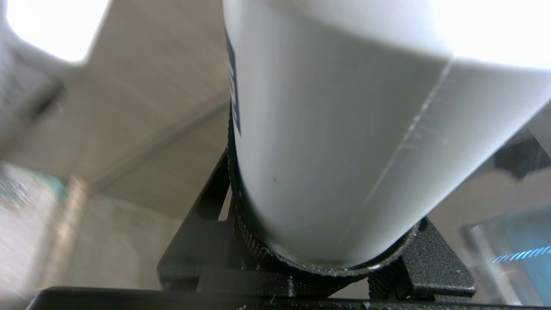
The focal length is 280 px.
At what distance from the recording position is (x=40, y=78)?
25.3 cm

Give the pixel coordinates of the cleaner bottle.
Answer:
(344, 142)

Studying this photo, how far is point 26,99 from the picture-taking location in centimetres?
26.6

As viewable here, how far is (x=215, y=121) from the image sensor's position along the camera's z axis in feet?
2.171
